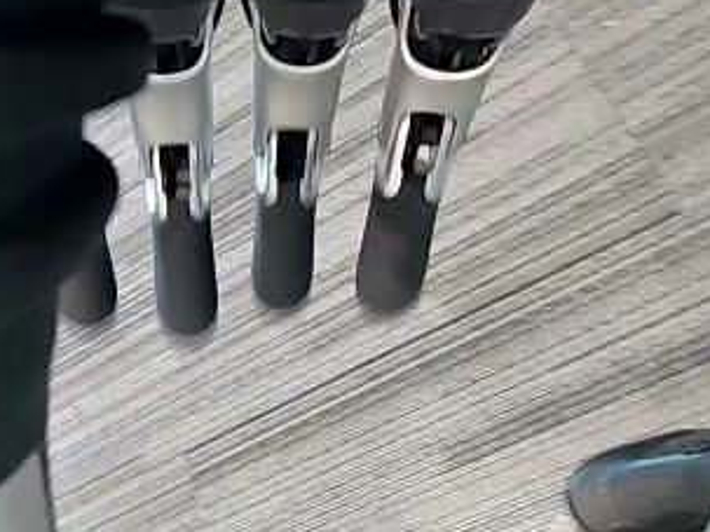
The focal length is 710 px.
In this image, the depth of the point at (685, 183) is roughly five hundred seventy-five millimetres.
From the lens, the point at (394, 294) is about one hundred sixty-one millimetres away.
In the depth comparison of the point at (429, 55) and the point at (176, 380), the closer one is the point at (429, 55).
